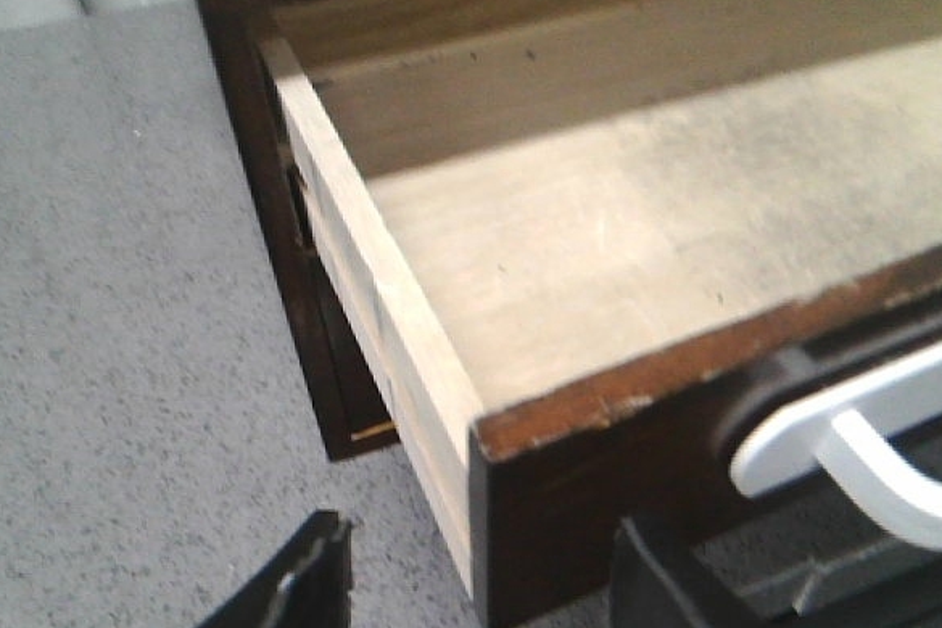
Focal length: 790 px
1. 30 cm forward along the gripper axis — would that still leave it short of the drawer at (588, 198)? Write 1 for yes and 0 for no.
0
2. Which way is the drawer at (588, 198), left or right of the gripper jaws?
right
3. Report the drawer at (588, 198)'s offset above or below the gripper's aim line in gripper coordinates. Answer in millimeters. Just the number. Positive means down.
-21
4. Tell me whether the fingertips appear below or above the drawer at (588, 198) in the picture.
below
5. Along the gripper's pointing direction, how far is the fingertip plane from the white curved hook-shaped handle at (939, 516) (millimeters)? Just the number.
33
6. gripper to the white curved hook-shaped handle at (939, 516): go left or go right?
right
